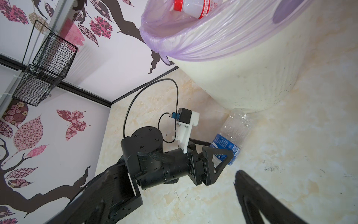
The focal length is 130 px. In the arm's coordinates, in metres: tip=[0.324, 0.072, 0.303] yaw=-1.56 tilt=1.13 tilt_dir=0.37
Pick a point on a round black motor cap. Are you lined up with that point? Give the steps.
Round black motor cap: pixel (148, 137)
Where the gripper would land if lowered straight down: (247, 184)
Error right in the picture ≈ -0.103 m
Error up in the picture ≈ 0.067 m
Picture right, in the arm's axes = (cos(yaw), sin(yaw)) = (cos(-1.56), sin(-1.56)) = (0.011, -1.000)
Picture up, in the arm's axes = (-sin(yaw), cos(yaw)) = (1.000, 0.011)
Move = error right · picture right + error up · picture up = -0.103 · (0.011, -1.000) + 0.067 · (1.000, 0.011) = (0.066, 0.104) m
New position = tip + move = (0.324, 0.072) + (0.066, 0.104) = (0.390, 0.176) m
Distance to move = √(0.066² + 0.104²) = 0.123 m
Lined up (within 0.02 m)? 0.123 ≥ 0.02, so no
